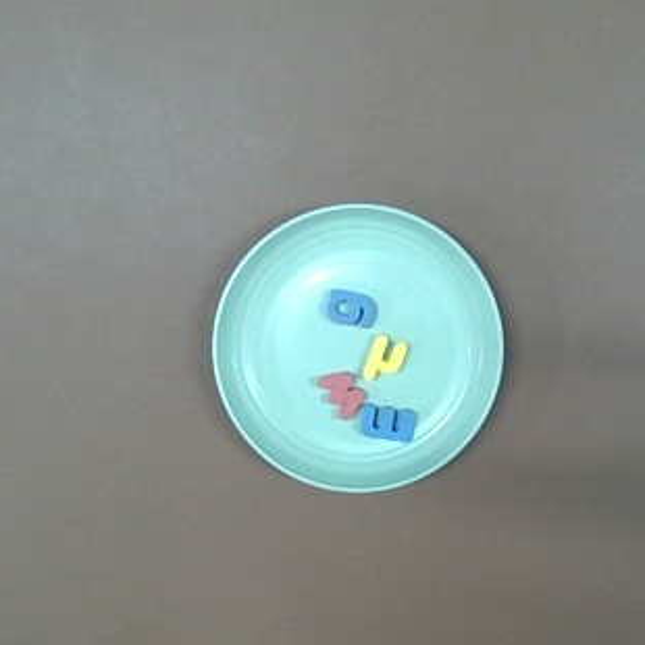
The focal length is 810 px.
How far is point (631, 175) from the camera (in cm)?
55.2
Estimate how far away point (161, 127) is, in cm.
55.0
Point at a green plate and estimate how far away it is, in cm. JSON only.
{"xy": [410, 288], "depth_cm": 56.5}
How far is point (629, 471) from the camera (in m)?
0.59
